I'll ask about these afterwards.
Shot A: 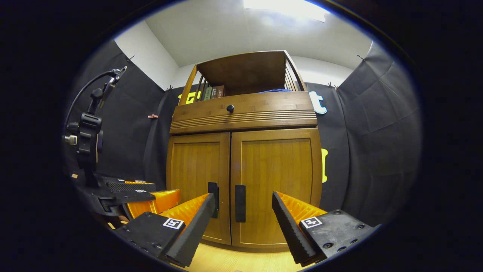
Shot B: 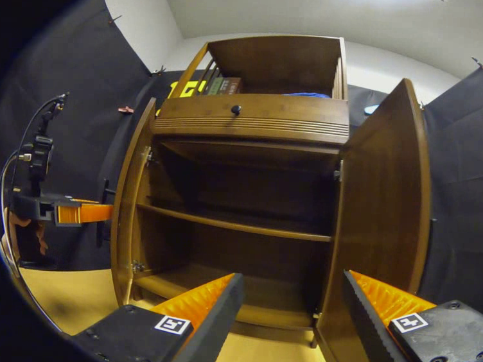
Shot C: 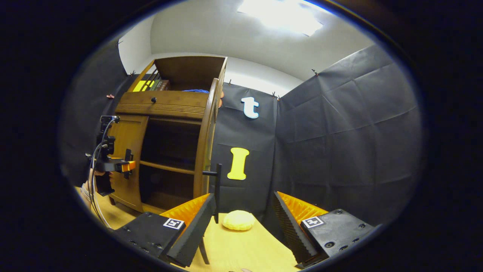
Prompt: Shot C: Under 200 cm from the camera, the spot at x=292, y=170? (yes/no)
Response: Yes

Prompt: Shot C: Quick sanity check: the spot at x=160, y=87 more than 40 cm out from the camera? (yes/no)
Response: Yes

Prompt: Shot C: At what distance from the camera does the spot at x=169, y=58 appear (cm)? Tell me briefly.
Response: Estimated at 56.4 cm.

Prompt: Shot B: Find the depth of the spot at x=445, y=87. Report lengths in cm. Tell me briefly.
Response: About 111.5 cm from the camera.

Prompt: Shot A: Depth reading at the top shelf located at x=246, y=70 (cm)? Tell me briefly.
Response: Looks like 68.4 cm.

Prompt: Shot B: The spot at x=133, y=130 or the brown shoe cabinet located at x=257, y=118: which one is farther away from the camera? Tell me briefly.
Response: Looks like the spot at x=133, y=130.

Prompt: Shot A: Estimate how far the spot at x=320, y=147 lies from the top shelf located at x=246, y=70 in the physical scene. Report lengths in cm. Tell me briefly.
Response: Straight line: 68.8 cm.

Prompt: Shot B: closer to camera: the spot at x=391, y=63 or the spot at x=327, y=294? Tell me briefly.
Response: It's the spot at x=327, y=294.

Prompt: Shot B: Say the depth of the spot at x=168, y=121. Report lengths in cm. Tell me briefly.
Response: The spot at x=168, y=121 sits about 56.0 cm away.

